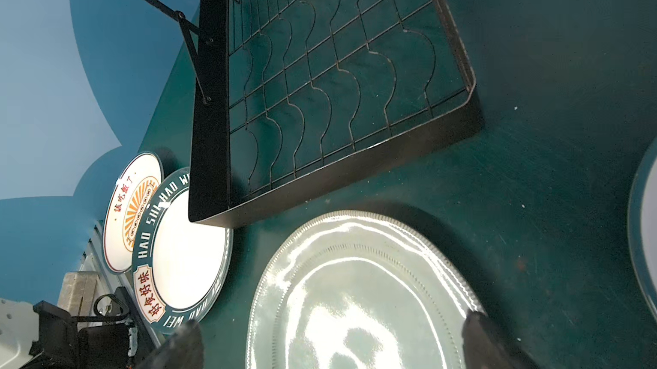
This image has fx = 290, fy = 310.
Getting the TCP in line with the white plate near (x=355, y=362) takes 2.7 centimetres right and 15.6 centimetres down.
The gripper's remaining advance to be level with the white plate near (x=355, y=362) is 8.3 centimetres.
